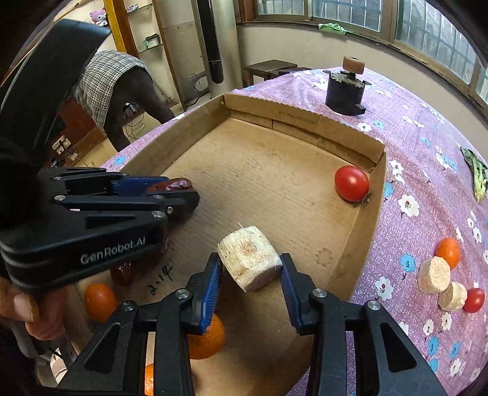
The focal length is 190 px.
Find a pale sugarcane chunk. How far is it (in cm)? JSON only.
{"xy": [250, 257], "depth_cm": 9.8}
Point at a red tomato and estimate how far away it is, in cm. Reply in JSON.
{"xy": [351, 183], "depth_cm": 13.7}
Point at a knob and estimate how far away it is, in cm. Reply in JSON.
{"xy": [353, 65], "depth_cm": 17.5}
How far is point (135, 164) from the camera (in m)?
0.162
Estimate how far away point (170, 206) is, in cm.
11.7
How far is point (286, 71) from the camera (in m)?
0.985
